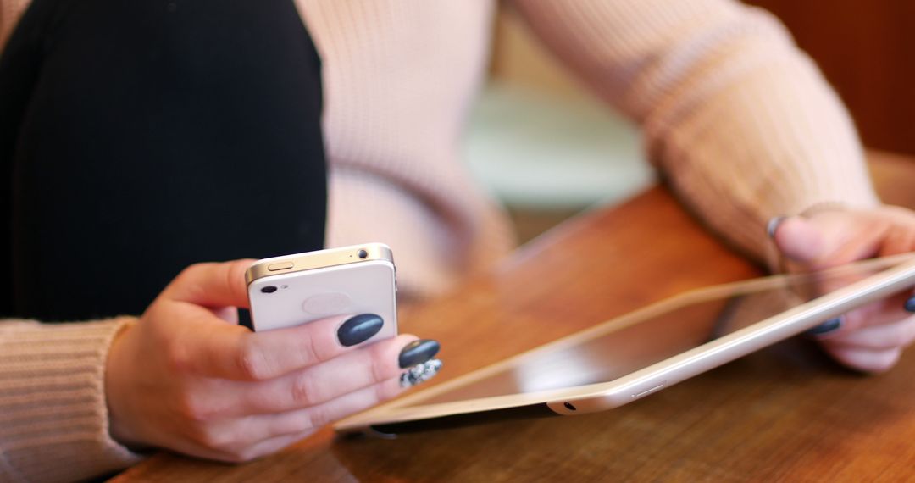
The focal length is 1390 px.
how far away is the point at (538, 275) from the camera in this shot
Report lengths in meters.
Around 0.808 m.
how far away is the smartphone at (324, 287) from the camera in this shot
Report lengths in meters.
Around 0.551 m.
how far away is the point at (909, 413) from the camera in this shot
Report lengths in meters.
Around 0.644 m.
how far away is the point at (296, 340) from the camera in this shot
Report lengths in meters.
Around 0.566 m.
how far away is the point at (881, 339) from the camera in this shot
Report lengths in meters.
Around 0.665 m.
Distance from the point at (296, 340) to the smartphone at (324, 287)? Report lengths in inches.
They're about 1.2 in apart.
